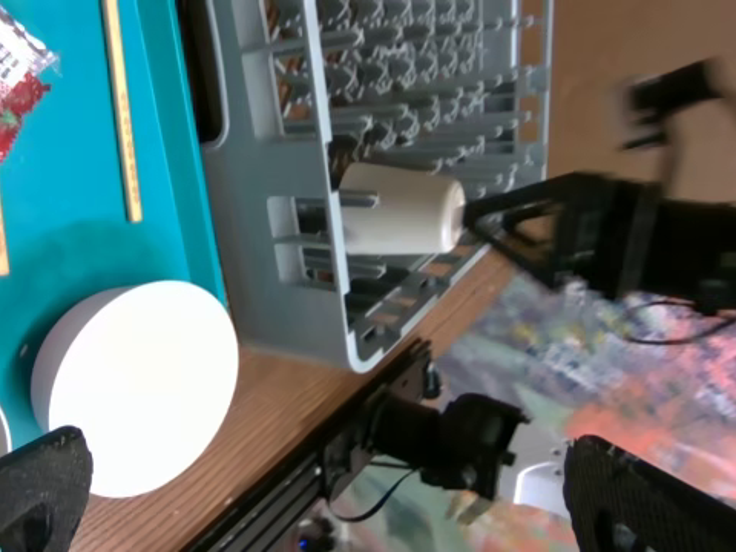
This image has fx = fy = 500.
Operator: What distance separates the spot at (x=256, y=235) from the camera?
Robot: about 33.0 centimetres
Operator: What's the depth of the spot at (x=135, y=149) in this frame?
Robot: about 28.4 centimetres
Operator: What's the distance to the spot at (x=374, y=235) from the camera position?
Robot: about 38.3 centimetres
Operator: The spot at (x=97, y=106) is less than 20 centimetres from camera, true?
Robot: no
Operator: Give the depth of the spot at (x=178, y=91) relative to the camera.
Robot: about 29.1 centimetres
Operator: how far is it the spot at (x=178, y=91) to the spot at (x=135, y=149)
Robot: about 4.4 centimetres
